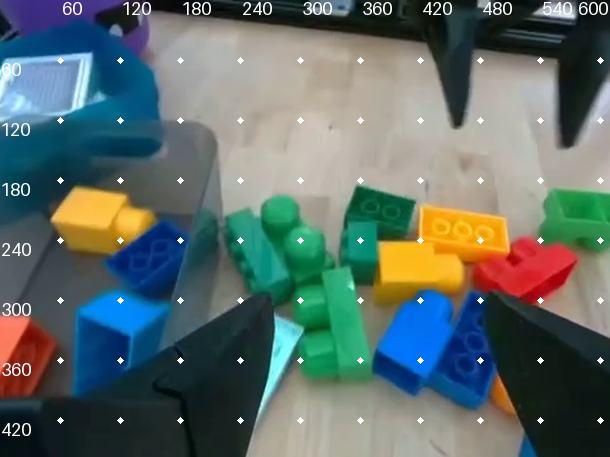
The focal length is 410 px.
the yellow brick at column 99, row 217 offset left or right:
6.6 in left
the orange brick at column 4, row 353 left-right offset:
7.2 in left
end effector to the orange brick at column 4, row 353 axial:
3.2 in
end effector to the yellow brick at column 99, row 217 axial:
6.4 in
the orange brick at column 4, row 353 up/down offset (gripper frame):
2.9 in down
